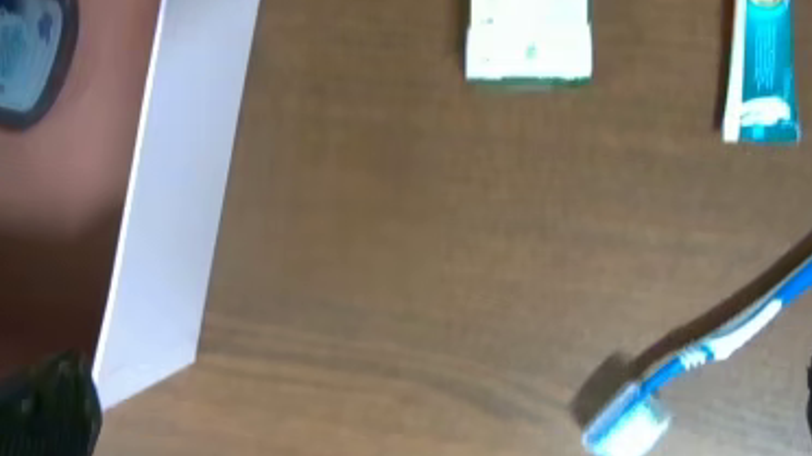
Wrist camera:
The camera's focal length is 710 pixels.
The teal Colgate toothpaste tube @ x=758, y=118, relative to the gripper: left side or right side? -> right
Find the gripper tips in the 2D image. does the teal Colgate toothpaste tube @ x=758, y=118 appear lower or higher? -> higher
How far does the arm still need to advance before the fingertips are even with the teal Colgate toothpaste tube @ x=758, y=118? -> 22.6 cm
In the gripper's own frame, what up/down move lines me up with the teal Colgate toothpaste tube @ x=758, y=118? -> 6.1 cm down
